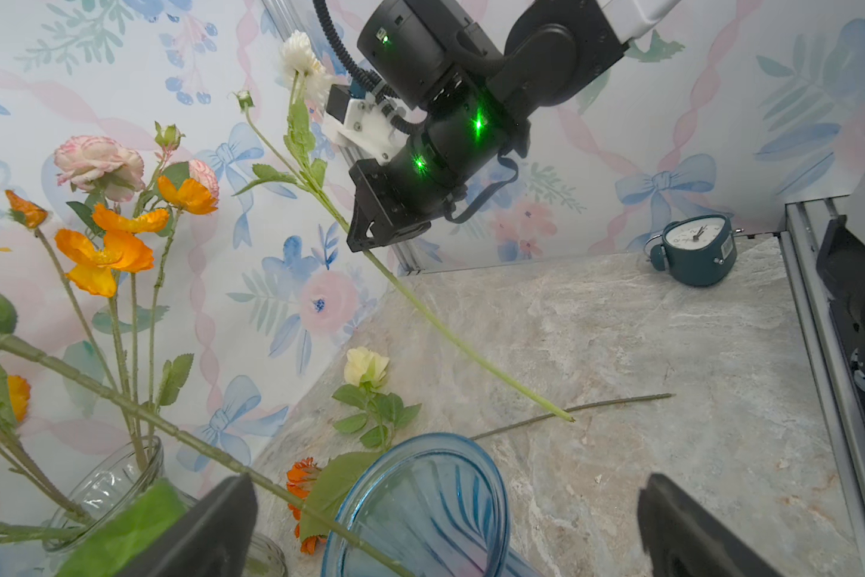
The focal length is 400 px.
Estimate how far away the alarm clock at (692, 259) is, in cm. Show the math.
Actual span ~ 8.9 cm
Edges: (685, 221), (698, 286)
Span in the image = sqrt((698 - 685)**2 + (286 - 221)**2) = 66 px
Distance = focal length * actual span / span in the image = 400 * 8.9 / 66 = 53.9 cm
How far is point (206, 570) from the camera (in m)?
0.075
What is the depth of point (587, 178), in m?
0.683
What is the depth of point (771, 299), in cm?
47.1
